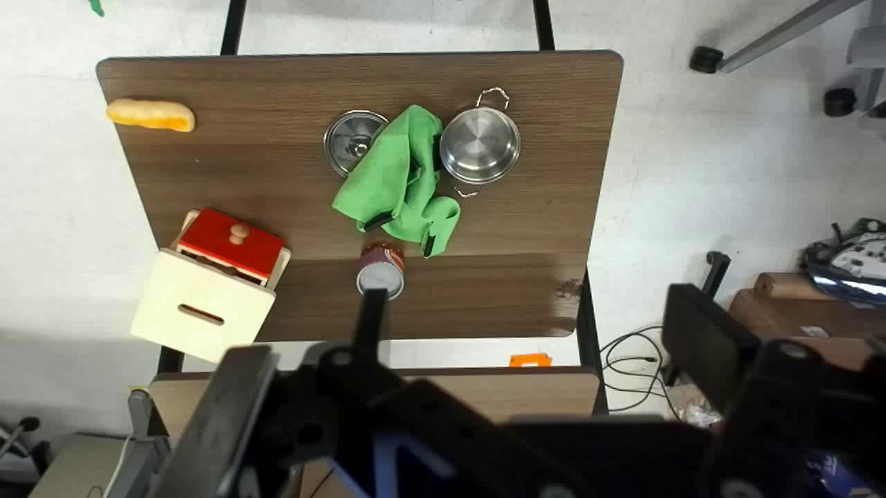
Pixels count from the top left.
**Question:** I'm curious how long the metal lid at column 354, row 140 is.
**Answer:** 8.4 cm

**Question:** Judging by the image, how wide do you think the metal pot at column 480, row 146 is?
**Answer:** 10.1 cm

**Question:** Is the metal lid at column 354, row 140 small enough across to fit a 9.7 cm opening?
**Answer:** yes

